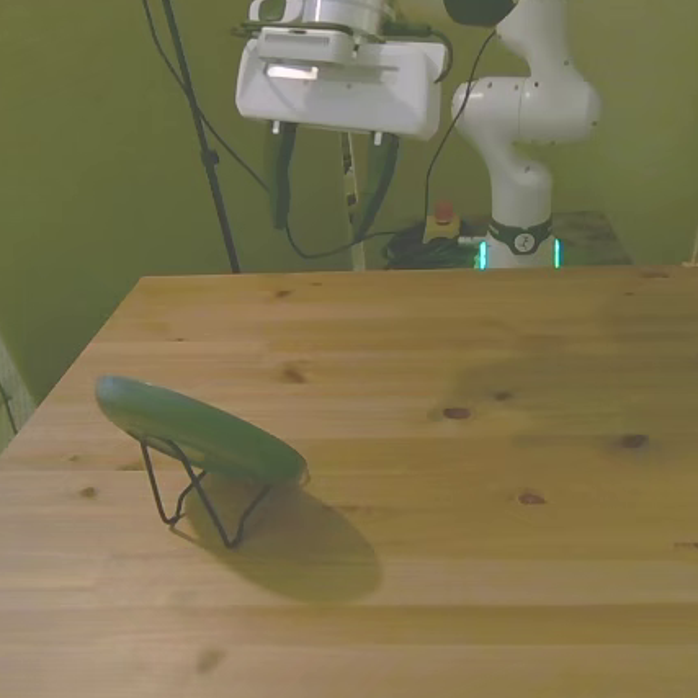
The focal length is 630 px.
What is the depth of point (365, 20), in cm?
54.0
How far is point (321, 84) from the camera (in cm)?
56.9
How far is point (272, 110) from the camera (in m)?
0.592
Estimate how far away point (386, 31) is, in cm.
55.7
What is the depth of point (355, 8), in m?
0.534
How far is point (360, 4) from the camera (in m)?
0.535
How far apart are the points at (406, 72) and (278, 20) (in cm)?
13.0
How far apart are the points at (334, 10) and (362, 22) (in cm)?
2.5
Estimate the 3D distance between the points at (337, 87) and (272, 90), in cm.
6.9
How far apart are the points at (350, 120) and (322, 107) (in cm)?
3.1
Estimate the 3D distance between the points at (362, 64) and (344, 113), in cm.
4.5
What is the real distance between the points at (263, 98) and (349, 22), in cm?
11.3
